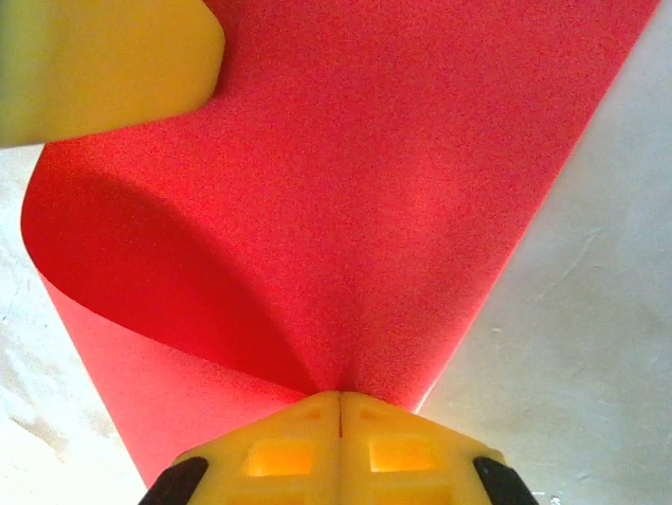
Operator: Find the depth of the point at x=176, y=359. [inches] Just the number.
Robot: 4
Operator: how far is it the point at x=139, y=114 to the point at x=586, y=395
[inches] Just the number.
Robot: 4
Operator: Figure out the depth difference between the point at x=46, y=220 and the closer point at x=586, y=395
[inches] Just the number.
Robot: 1
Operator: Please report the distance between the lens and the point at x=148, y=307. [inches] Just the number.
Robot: 4
